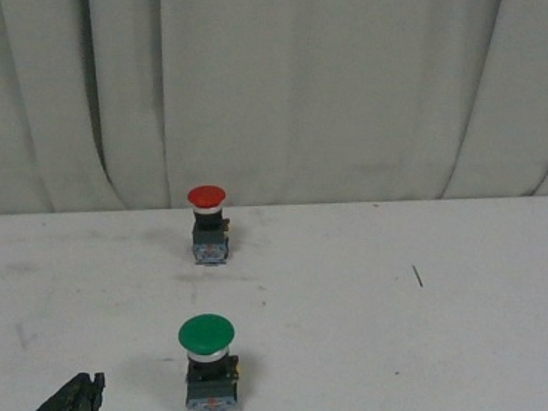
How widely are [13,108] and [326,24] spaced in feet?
1.118

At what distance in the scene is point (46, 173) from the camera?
674 millimetres

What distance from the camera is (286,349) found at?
1.608 feet

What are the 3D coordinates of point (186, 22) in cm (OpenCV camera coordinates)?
(-8.6, -17.9, 58.7)

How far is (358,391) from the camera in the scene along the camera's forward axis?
448mm

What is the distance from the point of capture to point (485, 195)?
729mm

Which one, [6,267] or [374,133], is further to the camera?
[374,133]

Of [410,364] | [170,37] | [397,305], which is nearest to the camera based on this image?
[410,364]

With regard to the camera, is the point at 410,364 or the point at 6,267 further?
the point at 6,267

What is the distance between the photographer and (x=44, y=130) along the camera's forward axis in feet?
2.089

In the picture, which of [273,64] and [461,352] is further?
[273,64]

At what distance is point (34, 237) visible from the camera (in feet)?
2.165

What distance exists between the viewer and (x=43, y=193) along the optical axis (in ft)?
2.281

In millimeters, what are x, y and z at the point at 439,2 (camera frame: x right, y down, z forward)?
(164, -201, 595)

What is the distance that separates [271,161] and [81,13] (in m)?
0.251

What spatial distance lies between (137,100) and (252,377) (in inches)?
12.87

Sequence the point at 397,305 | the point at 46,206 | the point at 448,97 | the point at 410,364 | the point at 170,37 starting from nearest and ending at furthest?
the point at 410,364 → the point at 397,305 → the point at 170,37 → the point at 448,97 → the point at 46,206

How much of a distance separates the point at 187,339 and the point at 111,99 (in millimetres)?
327

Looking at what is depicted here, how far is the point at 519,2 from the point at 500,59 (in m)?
0.057

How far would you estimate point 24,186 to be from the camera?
0.686 metres

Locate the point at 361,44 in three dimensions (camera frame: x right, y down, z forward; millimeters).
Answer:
(89, -163, 609)

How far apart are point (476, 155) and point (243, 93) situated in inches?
10.98

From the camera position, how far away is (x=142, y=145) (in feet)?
2.168
